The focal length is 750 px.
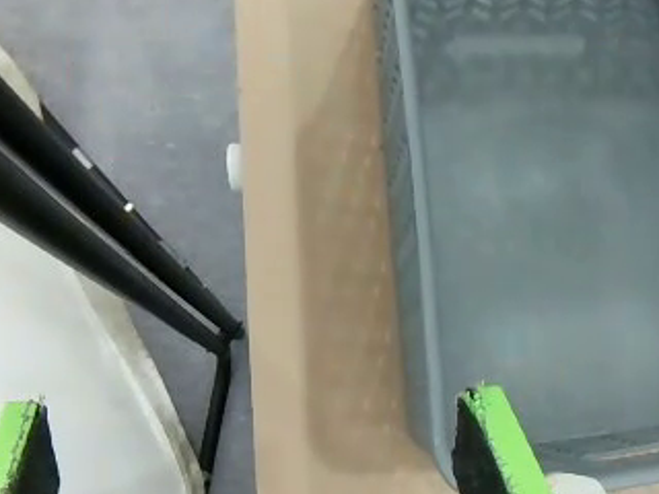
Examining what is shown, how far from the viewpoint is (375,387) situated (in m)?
0.370

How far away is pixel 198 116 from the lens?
134.2 cm

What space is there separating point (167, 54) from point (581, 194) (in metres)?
1.124

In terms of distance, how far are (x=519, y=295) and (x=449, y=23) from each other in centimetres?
15.9

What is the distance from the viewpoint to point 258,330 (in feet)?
1.227

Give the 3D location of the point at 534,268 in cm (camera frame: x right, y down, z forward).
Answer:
(10.7, 1.2, 38.3)

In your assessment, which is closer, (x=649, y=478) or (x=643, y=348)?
(x=649, y=478)

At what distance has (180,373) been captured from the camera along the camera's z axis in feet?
4.191

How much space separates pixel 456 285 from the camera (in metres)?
0.379

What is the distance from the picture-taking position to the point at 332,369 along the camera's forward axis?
37.2 centimetres

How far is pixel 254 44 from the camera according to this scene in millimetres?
409

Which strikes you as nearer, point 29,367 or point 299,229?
point 299,229

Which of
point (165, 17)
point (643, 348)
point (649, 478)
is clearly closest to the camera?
point (649, 478)

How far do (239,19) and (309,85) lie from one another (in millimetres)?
58

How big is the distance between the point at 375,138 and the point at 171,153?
0.981 meters

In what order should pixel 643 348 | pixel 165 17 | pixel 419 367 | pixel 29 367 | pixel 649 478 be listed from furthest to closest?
pixel 165 17
pixel 29 367
pixel 643 348
pixel 419 367
pixel 649 478

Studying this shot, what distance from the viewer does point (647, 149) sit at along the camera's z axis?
0.399 metres

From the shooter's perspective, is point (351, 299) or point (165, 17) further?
point (165, 17)

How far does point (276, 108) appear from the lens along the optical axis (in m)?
0.400

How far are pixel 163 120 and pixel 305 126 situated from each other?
39.17 inches

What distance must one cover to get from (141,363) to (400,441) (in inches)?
33.71

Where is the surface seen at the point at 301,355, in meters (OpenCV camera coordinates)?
(-0.014, 0.054, 0.373)

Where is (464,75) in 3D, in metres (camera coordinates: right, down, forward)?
(0.076, -0.095, 0.405)
